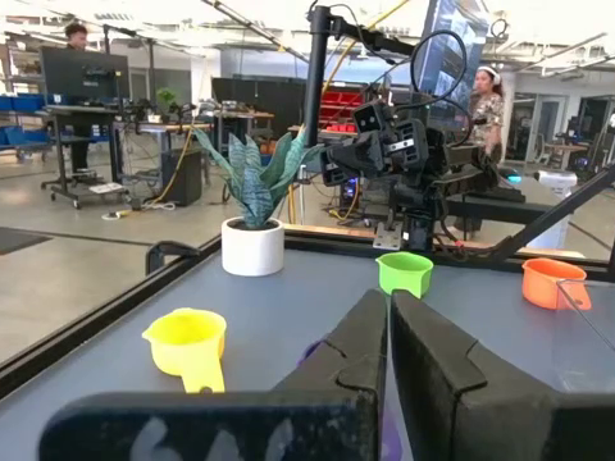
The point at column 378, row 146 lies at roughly 0.59 m from the camera.
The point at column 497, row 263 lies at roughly 0.72 m from the camera.
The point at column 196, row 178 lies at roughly 4.83 m from the camera.
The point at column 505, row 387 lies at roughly 0.06 m from the camera.
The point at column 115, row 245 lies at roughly 3.37 m from the camera.
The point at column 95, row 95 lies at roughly 4.16 m from the camera.
